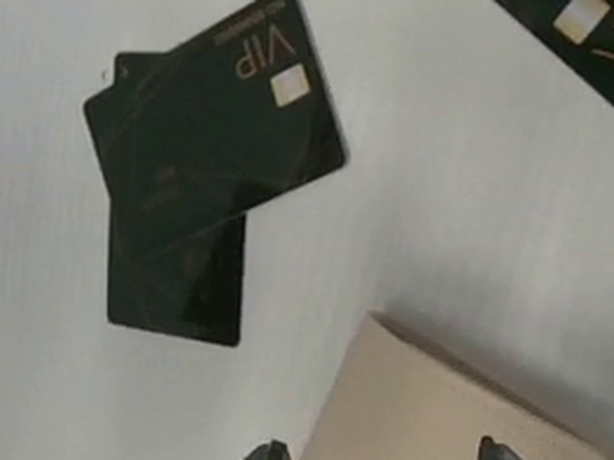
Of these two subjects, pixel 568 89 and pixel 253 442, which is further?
pixel 253 442

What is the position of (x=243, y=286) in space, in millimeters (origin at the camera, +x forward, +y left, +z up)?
(273, 18, -17)

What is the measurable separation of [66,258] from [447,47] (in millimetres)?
149

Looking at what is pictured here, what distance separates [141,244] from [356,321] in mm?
80

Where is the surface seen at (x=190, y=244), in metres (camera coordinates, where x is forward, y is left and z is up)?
(0.284, 0.035, -0.005)

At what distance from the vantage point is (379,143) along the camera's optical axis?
0.248m

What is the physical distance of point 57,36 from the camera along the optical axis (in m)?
0.311

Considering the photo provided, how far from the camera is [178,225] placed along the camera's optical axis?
0.286 meters

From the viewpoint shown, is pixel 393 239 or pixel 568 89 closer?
pixel 568 89

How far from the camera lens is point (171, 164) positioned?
11.28 inches

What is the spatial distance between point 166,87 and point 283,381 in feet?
0.312

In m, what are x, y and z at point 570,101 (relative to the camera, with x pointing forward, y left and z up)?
(0.219, -0.063, 0.031)

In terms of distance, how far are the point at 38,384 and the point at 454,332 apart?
15.9 centimetres

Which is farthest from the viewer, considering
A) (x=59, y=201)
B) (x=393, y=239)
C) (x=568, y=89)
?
(x=59, y=201)

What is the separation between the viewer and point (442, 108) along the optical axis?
238mm

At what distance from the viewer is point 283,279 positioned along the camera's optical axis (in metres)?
0.266

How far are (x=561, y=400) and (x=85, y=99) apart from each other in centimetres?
17.8

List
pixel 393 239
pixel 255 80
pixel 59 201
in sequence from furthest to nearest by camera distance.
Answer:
pixel 59 201, pixel 255 80, pixel 393 239

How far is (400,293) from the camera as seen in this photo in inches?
9.67

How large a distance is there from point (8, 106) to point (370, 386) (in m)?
0.166

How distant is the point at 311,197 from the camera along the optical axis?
0.852ft

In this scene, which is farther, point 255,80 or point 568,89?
point 255,80

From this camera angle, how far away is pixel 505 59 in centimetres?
22.8
